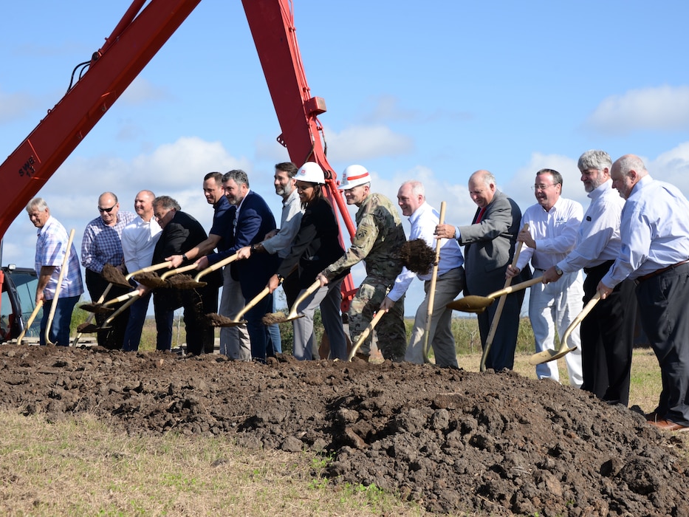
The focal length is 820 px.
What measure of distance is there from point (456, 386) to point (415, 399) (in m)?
0.48

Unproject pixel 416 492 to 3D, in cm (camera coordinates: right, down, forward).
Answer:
(34, 113, 395)

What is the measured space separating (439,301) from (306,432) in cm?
286

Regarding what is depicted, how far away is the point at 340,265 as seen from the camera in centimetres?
724

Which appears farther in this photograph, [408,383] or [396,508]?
[408,383]

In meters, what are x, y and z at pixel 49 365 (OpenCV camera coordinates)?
(-2.54, 0.92, 7.08)

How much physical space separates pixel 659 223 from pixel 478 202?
6.74 feet

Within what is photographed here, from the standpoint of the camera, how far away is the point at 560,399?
517cm

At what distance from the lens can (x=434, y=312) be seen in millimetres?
7366

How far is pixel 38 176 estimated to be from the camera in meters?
10.4

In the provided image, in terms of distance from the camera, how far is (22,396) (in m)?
6.15

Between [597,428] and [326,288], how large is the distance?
3.36 m

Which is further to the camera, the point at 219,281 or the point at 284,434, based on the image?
the point at 219,281

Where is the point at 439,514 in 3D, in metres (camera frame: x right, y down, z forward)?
(0.44, 1.18, 3.79)

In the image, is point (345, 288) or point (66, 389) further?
point (345, 288)

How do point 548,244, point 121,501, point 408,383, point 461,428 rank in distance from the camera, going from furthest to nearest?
point 548,244 > point 408,383 > point 461,428 > point 121,501

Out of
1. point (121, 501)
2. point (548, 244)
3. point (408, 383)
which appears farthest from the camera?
point (548, 244)

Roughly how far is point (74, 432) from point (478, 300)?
3.16m

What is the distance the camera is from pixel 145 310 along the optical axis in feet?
29.4

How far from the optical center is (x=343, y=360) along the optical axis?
24.4 feet

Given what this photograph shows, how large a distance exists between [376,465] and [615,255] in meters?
2.81

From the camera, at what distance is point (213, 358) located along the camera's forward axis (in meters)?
7.26

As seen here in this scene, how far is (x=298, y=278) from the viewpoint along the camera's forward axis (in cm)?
785
